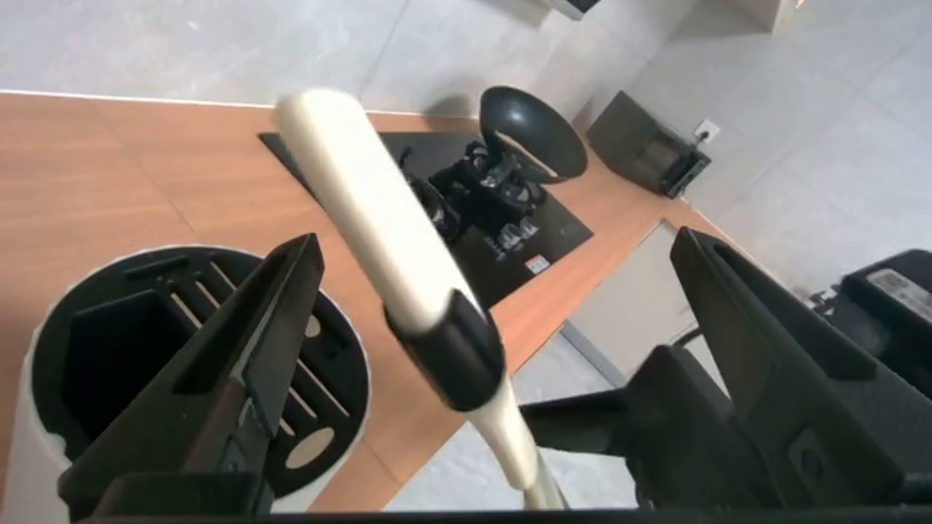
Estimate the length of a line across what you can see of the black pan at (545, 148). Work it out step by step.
Actual size: about 26.3 cm
Opposite edges: (481, 104), (582, 173)
Size in the image = sqrt((582 - 481)^2 + (173 - 104)^2) = 122 px
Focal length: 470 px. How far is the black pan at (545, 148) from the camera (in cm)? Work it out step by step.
Depth = focal length * actual size / size in the image = 470 * 26.3 / 122 = 101.3 cm
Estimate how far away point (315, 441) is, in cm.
20.4
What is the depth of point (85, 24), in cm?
49.4
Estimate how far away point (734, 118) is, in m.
1.774
